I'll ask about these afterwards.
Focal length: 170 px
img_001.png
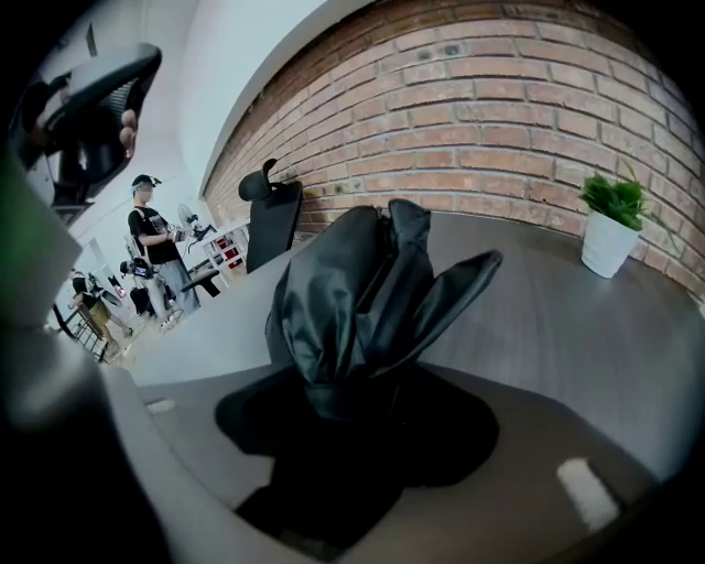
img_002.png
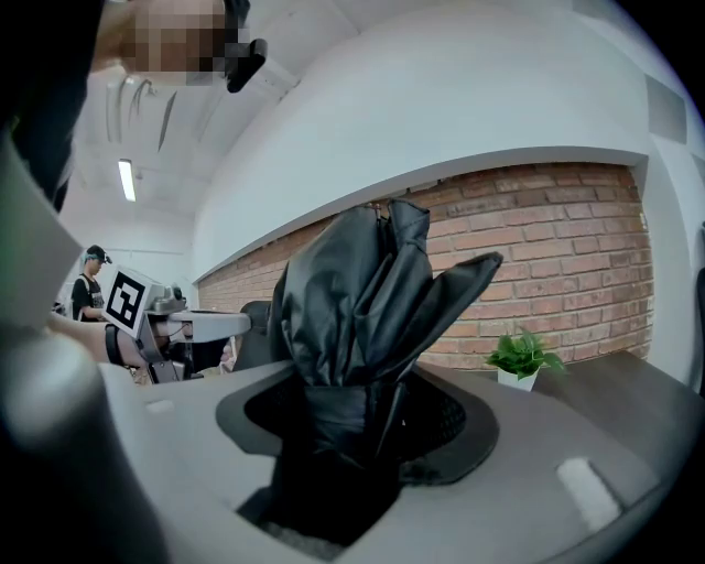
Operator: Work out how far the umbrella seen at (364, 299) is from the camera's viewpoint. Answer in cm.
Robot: roughly 8.3 centimeters
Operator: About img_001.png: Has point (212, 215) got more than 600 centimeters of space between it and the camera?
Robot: nope
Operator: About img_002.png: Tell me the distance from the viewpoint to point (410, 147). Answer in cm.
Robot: roughly 42.8 centimeters
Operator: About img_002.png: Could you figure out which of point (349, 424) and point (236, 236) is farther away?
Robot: point (236, 236)
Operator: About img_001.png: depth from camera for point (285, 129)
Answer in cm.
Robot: roughly 56.2 centimeters
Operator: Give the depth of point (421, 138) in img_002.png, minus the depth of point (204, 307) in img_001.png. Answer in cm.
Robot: 15.3 centimeters
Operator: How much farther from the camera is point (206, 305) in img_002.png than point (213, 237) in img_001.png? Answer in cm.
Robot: 128.0 centimeters
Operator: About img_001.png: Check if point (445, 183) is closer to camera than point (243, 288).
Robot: nope
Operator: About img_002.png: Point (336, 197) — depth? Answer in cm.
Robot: roughly 58.3 centimeters
